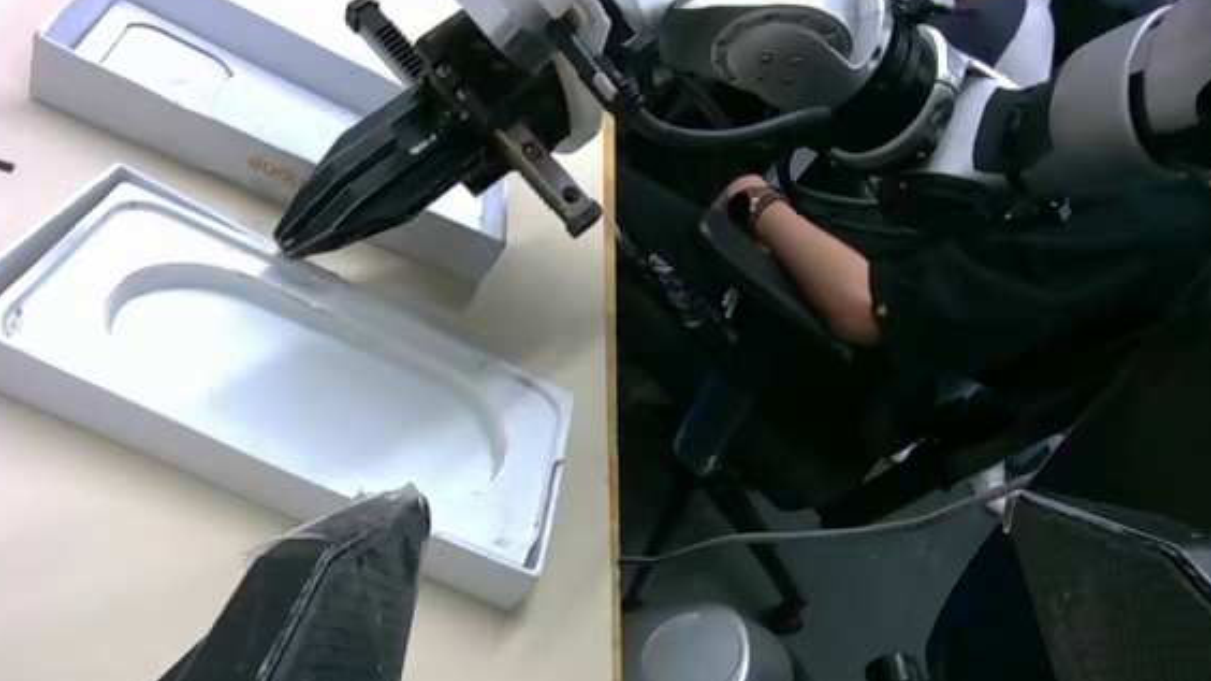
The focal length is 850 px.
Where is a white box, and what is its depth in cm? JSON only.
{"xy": [144, 321], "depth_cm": 25.8}
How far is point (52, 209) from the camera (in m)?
0.269
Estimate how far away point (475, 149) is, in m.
0.306
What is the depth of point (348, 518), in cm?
8.8
